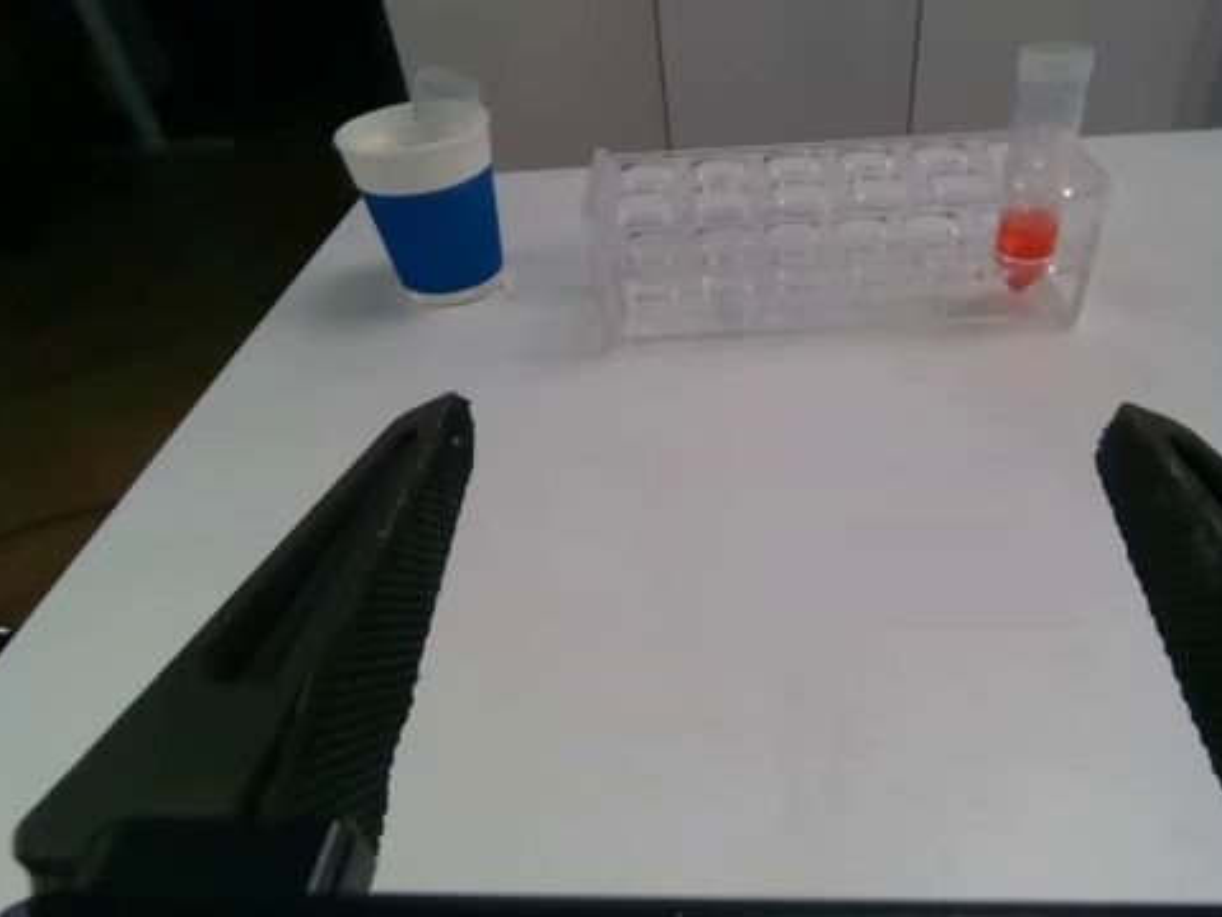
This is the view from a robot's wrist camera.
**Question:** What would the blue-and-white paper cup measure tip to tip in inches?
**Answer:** 4.2 inches.

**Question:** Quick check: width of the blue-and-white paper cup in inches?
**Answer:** 2.4 inches.

